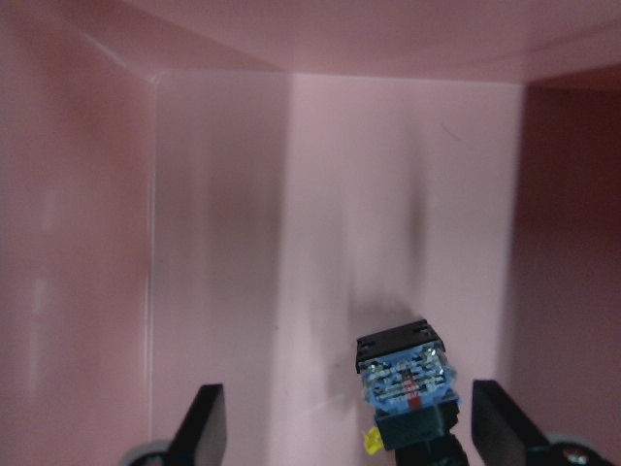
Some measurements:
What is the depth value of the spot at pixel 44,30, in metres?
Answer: 0.137 m or so.
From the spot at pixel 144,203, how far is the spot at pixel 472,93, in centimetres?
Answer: Roughly 14.6 cm.
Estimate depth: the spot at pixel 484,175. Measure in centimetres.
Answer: It's 18.9 cm away.
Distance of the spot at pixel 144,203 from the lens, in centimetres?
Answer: Close to 19.5 cm.
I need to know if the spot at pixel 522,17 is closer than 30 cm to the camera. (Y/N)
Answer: Y.
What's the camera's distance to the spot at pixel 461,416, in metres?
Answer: Somewhere near 0.203 m.
